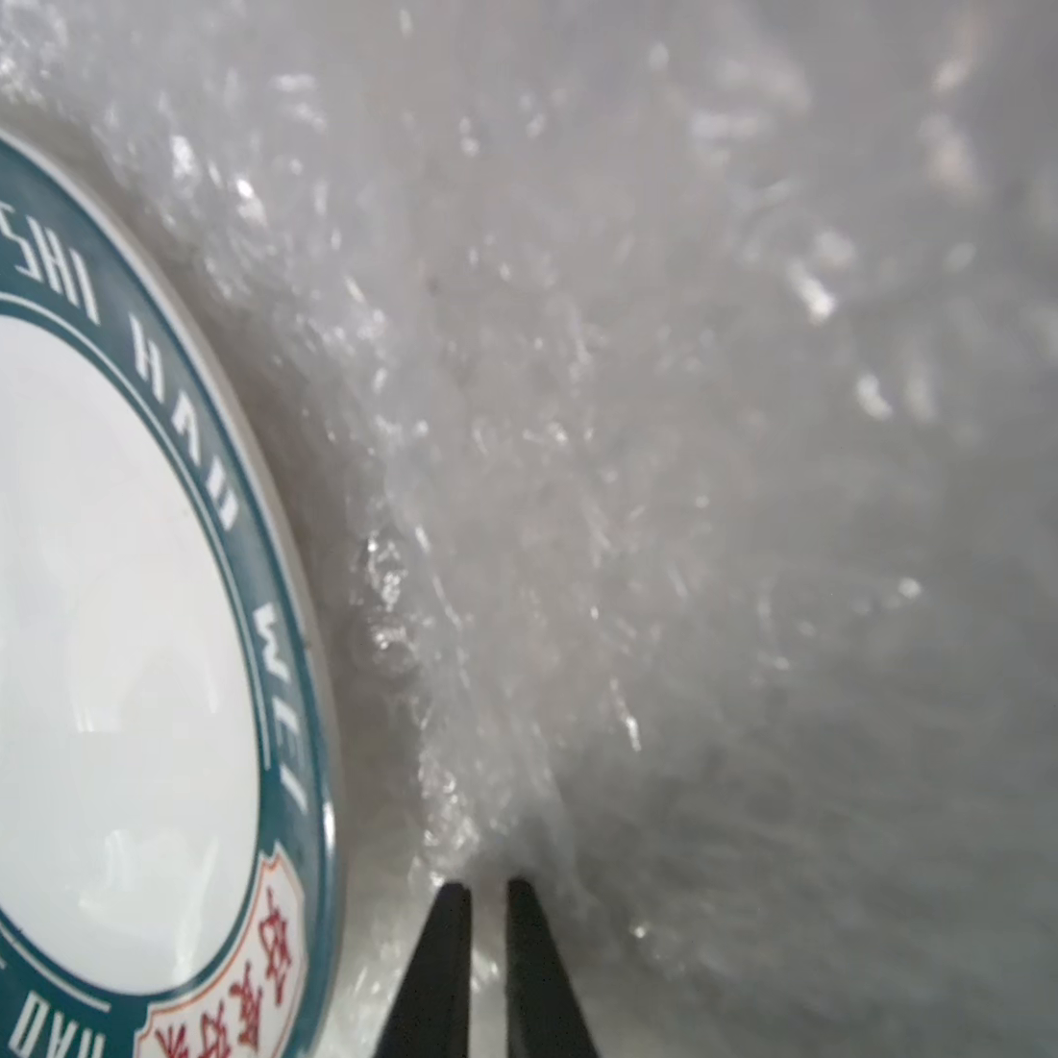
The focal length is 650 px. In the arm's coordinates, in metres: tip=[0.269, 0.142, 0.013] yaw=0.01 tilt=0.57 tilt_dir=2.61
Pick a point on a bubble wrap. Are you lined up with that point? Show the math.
Bubble wrap: at (828, 378)
Going straight down, the gripper lands at: (497, 921)
Offset right in the picture ≈ 0.038 m
Offset up in the picture ≈ 0.073 m
Picture right, in the arm's axes = (cos(yaw), sin(yaw)) = (cos(0.01), sin(0.01)) = (1.000, 0.010)
Picture up, in the arm's axes = (-sin(yaw), cos(yaw)) = (-0.010, 1.000)
Move = offset right × picture right + offset up × picture up = 0.038 × (1.000, 0.010) + 0.073 × (-0.010, 1.000) = (0.037, 0.073) m
Goal = tip + move = (0.269, 0.142) + (0.037, 0.073) = (0.306, 0.215) m
Length of the move = √(0.037² + 0.073²) = 0.082 m
Lined up (within 0.02 m)? 0.082 ≥ 0.02, so no
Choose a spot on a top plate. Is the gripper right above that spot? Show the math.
Top plate: at (40, 570)
Going straight down, the gripper lands at: (497, 921)
Offset right in the picture ≈ -0.104 m
Offset up in the picture ≈ 0.041 m
Picture right, in the arm's axes = (cos(yaw), sin(yaw)) = (cos(0.01), sin(0.01)) = (1.000, 0.010)
Picture up, in the arm's axes = (-sin(yaw), cos(yaw)) = (-0.010, 1.000)
Move = offset right × picture right + offset up × picture up = -0.104 × (1.000, 0.010) + 0.041 × (-0.010, 1.000) = (-0.104, 0.040) m
Goal = tip + move = (0.269, 0.142) + (-0.104, 0.040) = (0.165, 0.182) m
Length of the move = √((-0.104)² + 0.040²) = 0.111 m
Lined up (within 0.02 m)? 0.111 ≥ 0.02, so no
